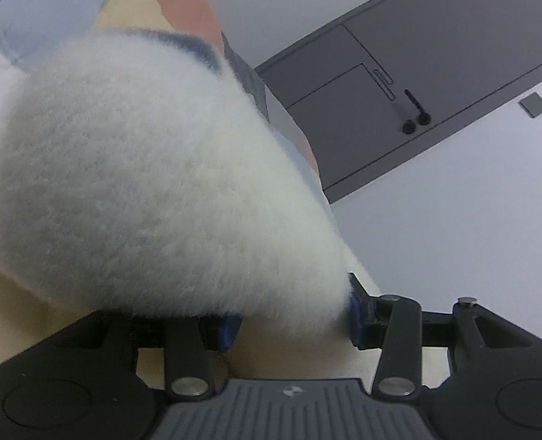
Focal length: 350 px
How far into the scene is pixel (462, 287), counting from the camera?
Somewhere near 1.03 m.
Report the point-to-point distance between the grey door at (445, 62) and pixel (242, 384).
~1.62 m
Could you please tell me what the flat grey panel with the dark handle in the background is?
It looks like a grey door.
Depth to the grey door at (445, 62), please.
Maybe 1.29 m.
How far do you reckon pixel (436, 240) is from pixel (329, 164)?
Estimated: 0.54 m.
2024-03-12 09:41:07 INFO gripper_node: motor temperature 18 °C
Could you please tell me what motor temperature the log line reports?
The log line reports a motor temperature of 18 °C.
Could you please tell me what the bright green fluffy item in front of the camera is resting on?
The fluffy item is actually white or cream rather than bright green, and it's resting over the black gripper.
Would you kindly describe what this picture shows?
A tilted close-up view shows a fluffy cream-white item filling much of the left side, with black gripper parts along the bottom and a grey door set in a pale wall behind.
